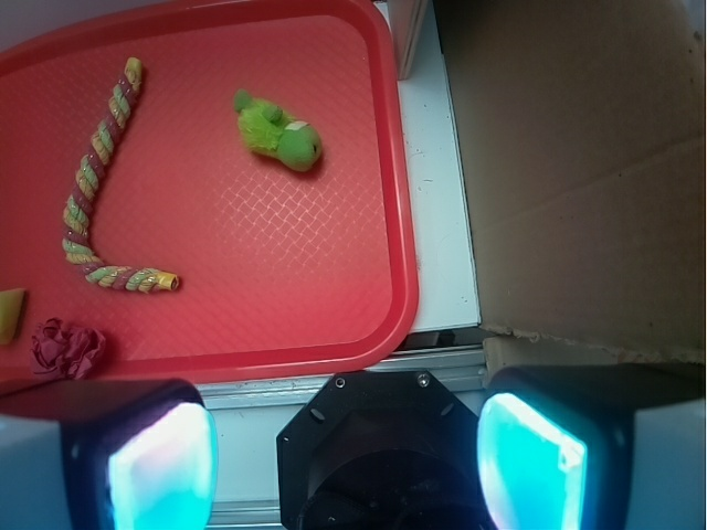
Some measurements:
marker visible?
nope
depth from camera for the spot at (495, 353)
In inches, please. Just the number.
11.7
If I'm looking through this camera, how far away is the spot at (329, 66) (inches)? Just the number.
12.5
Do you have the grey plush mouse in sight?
nope
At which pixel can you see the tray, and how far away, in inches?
(277, 254), 12.3in
